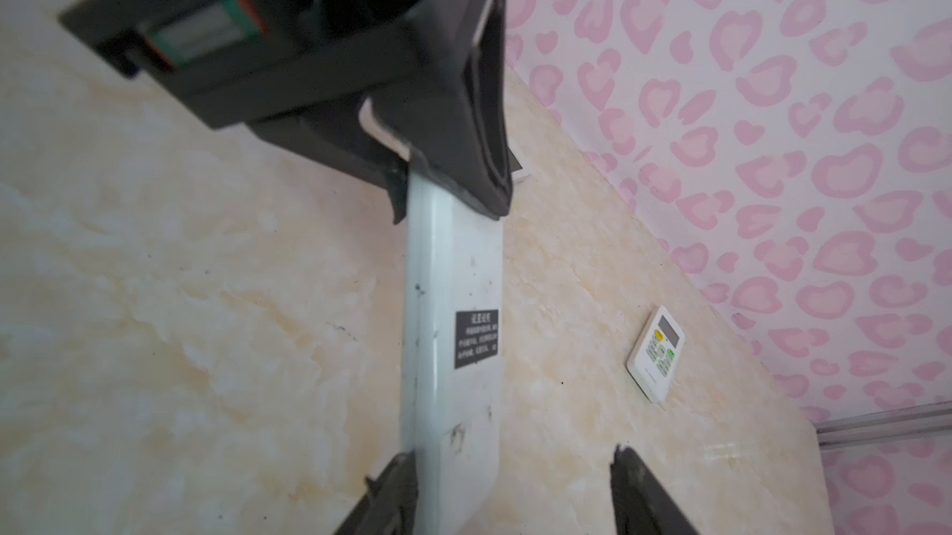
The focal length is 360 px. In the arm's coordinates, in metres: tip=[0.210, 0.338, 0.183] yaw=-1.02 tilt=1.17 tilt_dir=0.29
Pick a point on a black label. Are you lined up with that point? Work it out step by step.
Black label: pixel (477, 339)
Where the gripper would land if it went straight down: (459, 485)
Gap right in the picture ≈ -0.001 m
Gap up in the picture ≈ 0.042 m
Picture right, in the arm's axes = (cos(yaw), sin(yaw)) = (cos(-1.02), sin(-1.02)) = (0.523, -0.852)
Picture up, in the arm's axes = (-sin(yaw), cos(yaw)) = (0.852, 0.523)
Move = gap right · picture right + gap up · picture up = -0.001 · (0.523, -0.852) + 0.042 · (0.852, 0.523) = (0.035, 0.023) m
Target = tip + move = (0.210, 0.338) + (0.035, 0.023) = (0.245, 0.361) m
Distance to move = √(0.035² + 0.023²) = 0.042 m
Lined up (within 0.02 m)? 0.042 ≥ 0.02, so no
